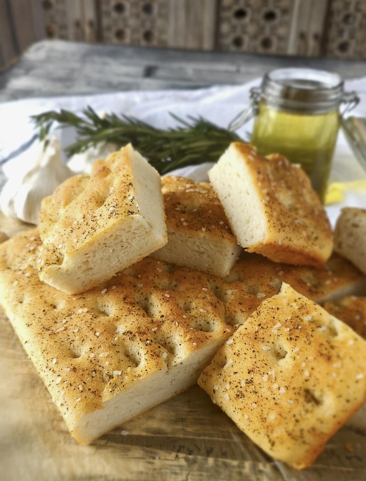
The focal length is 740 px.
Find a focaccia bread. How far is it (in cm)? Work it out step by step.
Position in the image: (101, 222)
Opposite edges: (46, 281), (153, 167)
Size in the image = √((153 - 46)² + (281 - 167)²) = 156 px
Real size ≈ 9.5 cm
Depth = focal length · real size / size in the image = 740 · 9.5 / 156 = 45.1 cm
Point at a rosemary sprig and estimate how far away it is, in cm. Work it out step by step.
Position in the image: (142, 137)
Opposite edges: (34, 122), (241, 139)
Size in the image = √((241 - 34)² + (139 - 122)²) = 208 px
Real size ≈ 17.3 cm
Depth = focal length · real size / size in the image = 740 · 17.3 / 208 = 61.5 cm
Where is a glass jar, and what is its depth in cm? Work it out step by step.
Position in the image: (300, 118)
Opposite edges: (287, 68), (322, 201)
Size in the image = √((322 - 287)² + (201 - 68)²) = 138 px
Real size ≈ 10.9 cm
Depth = focal length · real size / size in the image = 740 · 10.9 / 138 = 58.4 cm
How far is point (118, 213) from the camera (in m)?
0.43
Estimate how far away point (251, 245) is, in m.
0.47
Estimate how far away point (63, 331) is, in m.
0.44
